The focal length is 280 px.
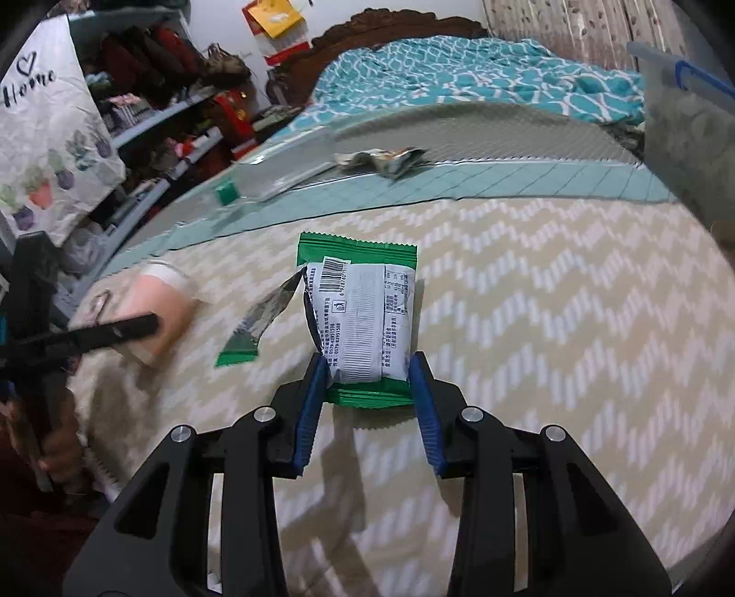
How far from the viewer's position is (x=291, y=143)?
318 mm

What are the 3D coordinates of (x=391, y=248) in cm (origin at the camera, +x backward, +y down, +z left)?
(-15.8, -2.7, -1.4)

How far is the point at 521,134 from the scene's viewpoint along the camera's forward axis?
0.30 metres

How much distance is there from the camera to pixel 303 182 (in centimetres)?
35.3

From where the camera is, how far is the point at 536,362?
11.7 cm

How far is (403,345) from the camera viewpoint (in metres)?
0.13

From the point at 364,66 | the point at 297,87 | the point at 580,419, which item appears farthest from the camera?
the point at 297,87

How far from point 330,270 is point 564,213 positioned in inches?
7.27

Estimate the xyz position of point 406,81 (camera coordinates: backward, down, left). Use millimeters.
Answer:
(-1022, -988, -183)

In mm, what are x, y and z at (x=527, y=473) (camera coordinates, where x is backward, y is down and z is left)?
(-61, 52, -47)

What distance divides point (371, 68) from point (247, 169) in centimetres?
171.5

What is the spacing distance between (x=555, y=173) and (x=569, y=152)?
0.08 meters

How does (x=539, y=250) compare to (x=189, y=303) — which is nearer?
(x=539, y=250)

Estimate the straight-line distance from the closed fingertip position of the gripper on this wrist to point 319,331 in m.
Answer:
0.03

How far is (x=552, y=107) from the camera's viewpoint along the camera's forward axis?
0.37 meters

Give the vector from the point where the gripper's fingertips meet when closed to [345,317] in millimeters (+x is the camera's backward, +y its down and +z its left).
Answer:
(-4, -26, 11)

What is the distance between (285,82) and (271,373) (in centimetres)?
242.0

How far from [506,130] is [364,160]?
0.22 metres

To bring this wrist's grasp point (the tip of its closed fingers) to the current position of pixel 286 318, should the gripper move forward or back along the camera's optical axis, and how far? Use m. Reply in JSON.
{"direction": "forward", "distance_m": 0.056}

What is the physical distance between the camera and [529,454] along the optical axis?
0.06 metres

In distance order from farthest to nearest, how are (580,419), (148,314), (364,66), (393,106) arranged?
(364,66) → (393,106) → (148,314) → (580,419)

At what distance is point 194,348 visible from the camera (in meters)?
0.19

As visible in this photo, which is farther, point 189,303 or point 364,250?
point 189,303

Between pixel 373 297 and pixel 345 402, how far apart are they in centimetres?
5.2

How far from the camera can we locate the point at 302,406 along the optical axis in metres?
0.08

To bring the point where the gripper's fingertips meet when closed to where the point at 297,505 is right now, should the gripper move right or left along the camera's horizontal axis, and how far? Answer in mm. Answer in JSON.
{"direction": "left", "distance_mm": 34}

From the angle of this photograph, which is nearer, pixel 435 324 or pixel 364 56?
pixel 435 324
